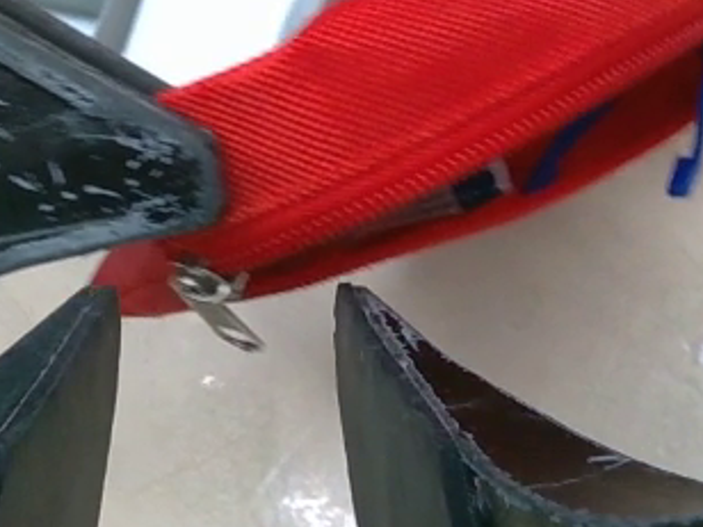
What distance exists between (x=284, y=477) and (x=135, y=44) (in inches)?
6.56

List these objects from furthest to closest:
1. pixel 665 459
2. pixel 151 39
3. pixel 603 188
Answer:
pixel 151 39
pixel 603 188
pixel 665 459

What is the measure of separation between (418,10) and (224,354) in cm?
21.5

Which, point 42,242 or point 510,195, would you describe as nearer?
point 42,242

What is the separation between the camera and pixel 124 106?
113 millimetres

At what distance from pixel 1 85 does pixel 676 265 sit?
21.9cm

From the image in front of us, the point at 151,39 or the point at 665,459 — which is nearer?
the point at 665,459

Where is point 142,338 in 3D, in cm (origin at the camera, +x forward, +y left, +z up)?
(32.8, 7.7, -2.8)

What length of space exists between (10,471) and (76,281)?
0.277m

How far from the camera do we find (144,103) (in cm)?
11.6

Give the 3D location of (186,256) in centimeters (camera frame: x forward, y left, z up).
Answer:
(13.0, 2.4, 0.1)

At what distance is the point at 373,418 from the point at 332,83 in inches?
1.72

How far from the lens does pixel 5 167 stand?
0.113m

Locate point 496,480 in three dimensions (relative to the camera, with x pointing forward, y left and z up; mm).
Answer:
(72, -11, -16)

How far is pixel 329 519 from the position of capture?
11.47 inches

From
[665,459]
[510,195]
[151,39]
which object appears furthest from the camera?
[151,39]

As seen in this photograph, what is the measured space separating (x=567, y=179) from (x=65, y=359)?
9.3 centimetres

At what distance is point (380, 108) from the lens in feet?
0.392

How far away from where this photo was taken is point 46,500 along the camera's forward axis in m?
0.093

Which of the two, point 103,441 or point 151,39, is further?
point 151,39

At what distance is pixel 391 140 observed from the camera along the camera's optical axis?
0.395 ft

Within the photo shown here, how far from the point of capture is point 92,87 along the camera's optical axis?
111 millimetres

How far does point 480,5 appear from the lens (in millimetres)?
118
